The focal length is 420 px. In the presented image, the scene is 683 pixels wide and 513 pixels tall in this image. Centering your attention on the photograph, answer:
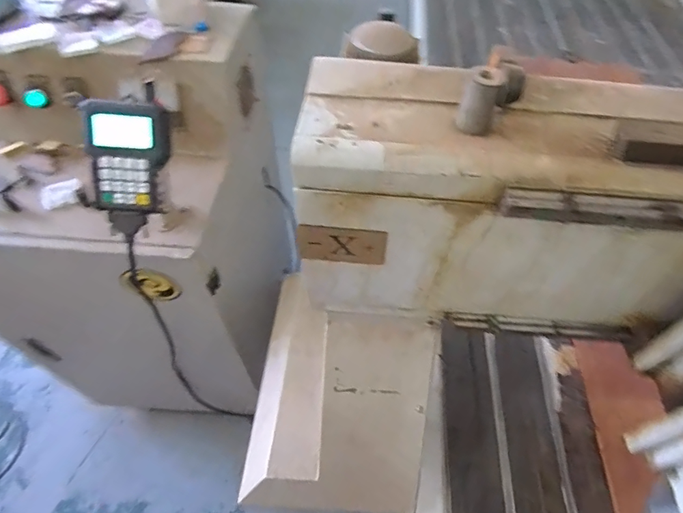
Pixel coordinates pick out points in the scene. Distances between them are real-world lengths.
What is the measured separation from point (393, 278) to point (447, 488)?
0.421 meters

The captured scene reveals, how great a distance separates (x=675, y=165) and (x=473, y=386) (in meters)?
0.537

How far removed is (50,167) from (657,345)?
972 mm

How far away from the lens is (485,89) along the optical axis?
30.8 cm

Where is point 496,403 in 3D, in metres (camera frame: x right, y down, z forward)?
(0.278, 0.262, 0.731)

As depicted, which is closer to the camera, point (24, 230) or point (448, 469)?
point (448, 469)

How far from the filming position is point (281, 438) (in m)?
0.644

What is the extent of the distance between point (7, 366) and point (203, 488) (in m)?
0.850

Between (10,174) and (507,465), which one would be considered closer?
(507,465)

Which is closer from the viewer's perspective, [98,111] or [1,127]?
[98,111]

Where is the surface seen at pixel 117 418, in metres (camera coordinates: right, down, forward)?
(-0.726, 0.531, 1.447)

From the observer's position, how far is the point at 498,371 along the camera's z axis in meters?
0.782

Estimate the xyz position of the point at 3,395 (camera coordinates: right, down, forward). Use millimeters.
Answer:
(-1143, 474, 1537)

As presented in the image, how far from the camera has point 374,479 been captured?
0.609 meters

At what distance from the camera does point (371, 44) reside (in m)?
0.426

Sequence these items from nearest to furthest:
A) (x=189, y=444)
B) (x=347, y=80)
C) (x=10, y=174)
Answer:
(x=347, y=80) < (x=10, y=174) < (x=189, y=444)

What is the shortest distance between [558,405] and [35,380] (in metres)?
1.656

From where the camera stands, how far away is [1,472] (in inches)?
54.54

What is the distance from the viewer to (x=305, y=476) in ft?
2.011

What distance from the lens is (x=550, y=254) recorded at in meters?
0.378

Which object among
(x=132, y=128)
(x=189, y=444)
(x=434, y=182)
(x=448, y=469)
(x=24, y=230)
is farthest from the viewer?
(x=189, y=444)

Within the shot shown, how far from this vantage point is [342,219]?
372 millimetres

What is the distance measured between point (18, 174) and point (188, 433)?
93.1cm
